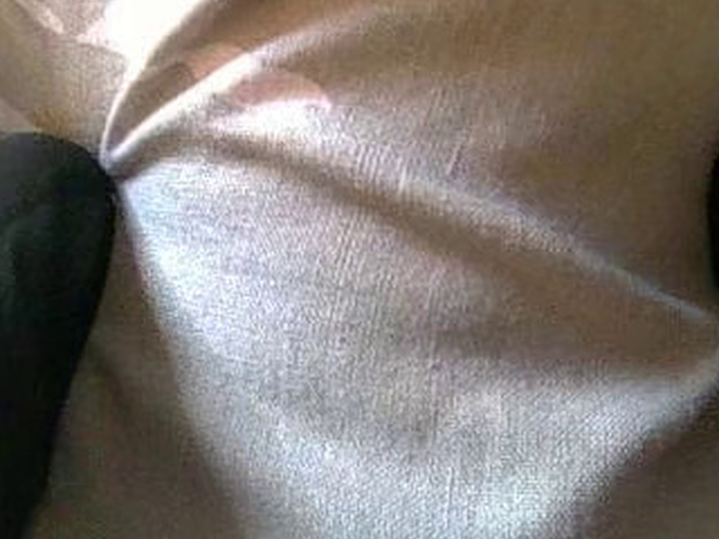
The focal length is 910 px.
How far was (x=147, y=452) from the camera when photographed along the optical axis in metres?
0.084

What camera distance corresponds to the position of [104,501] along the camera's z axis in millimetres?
83

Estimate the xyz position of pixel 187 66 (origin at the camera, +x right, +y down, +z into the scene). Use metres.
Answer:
(-0.015, -0.018, 0.080)

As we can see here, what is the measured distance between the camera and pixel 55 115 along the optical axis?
0.089 metres

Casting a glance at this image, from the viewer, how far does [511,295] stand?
0.253 ft

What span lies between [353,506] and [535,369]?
20 millimetres

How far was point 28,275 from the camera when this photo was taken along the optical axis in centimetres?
7.5

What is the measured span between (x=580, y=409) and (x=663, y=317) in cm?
1.2

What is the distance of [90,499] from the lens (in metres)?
0.083

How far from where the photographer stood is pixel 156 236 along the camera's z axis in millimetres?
86

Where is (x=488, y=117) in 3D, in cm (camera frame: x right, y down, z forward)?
(1.1, -1.3, 7.4)

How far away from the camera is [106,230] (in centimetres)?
8.7

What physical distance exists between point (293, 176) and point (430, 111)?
1.4cm

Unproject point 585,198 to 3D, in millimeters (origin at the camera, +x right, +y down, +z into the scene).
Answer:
(20, -6, 78)

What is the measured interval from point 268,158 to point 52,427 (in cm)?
3.1

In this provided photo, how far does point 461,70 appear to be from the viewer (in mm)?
73

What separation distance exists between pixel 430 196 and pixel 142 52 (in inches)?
1.14

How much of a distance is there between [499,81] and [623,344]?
0.086 ft
